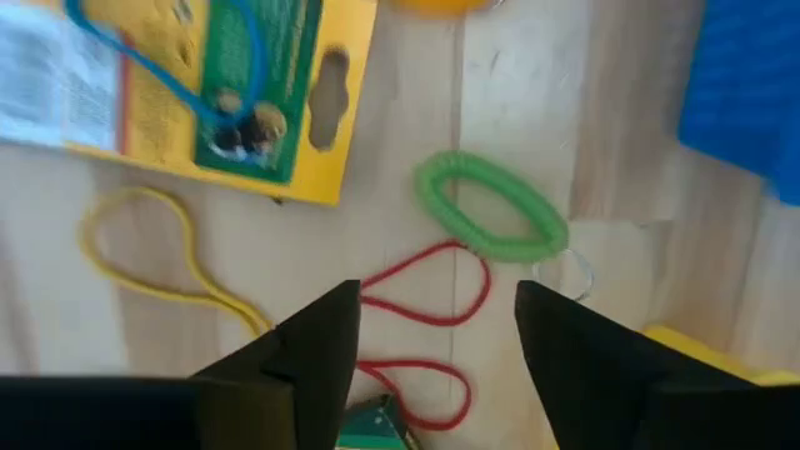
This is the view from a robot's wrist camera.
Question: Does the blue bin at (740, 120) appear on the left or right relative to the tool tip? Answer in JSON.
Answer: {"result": "right"}

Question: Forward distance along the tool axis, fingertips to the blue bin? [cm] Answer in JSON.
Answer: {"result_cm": 2.2}

